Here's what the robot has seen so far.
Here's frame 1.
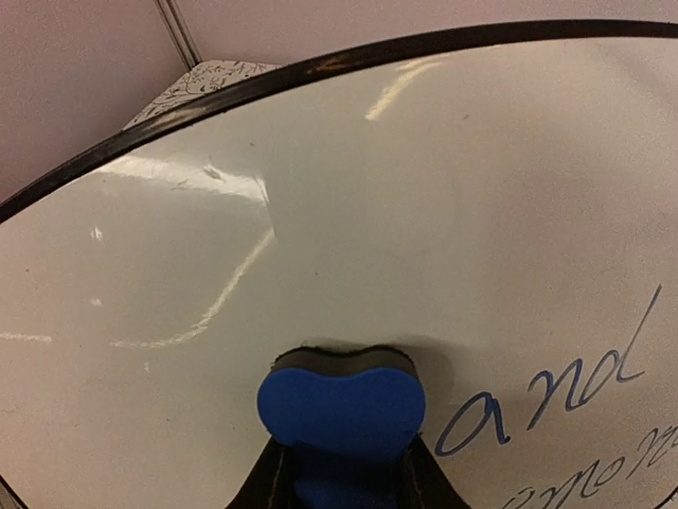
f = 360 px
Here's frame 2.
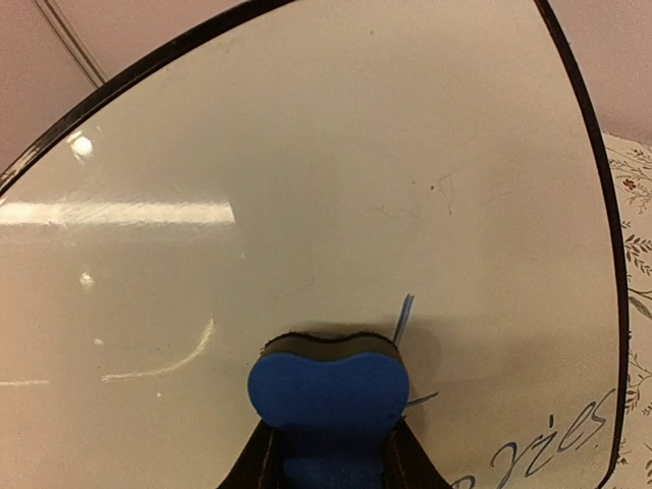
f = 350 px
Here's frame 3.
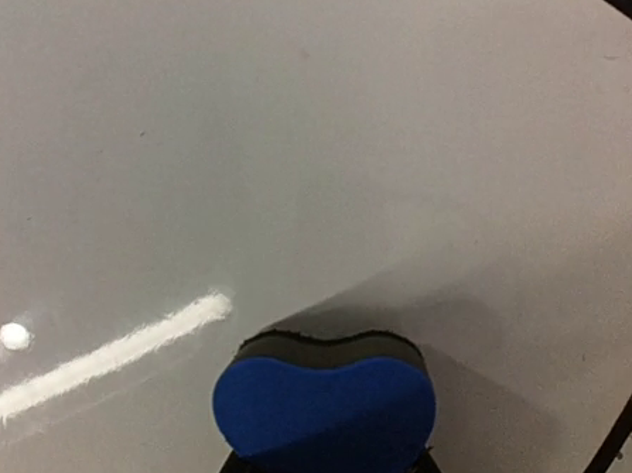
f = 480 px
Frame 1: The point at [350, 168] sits 8 centimetres from the camera.
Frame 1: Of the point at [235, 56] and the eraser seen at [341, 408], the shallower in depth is the eraser seen at [341, 408].
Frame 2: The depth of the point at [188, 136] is 8 centimetres.
